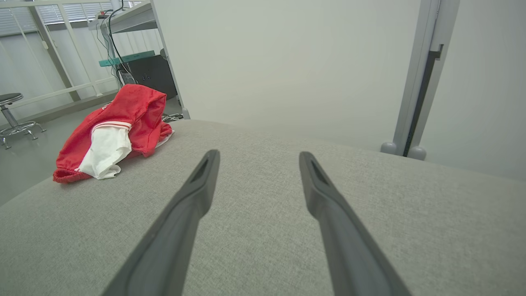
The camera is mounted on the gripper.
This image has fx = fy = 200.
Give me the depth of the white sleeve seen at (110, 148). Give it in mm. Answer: 353
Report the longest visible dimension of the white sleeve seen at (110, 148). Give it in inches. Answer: 4
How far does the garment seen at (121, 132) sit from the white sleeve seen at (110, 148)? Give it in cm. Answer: 3
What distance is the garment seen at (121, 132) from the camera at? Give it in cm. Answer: 37
